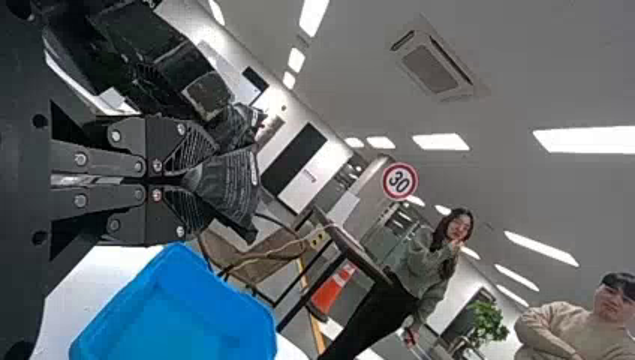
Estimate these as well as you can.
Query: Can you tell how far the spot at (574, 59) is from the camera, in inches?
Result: Its depth is about 81.1 in.
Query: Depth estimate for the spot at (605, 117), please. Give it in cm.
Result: I'd estimate 222.7 cm.
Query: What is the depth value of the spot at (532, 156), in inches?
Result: Somewhere near 122.3 in.
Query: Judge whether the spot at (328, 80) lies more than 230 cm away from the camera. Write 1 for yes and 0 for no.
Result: 1
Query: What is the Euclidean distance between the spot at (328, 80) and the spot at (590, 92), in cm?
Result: The distance is about 349.6 cm.
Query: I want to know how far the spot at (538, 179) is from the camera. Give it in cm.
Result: The camera is 331.7 cm from the spot at (538, 179).
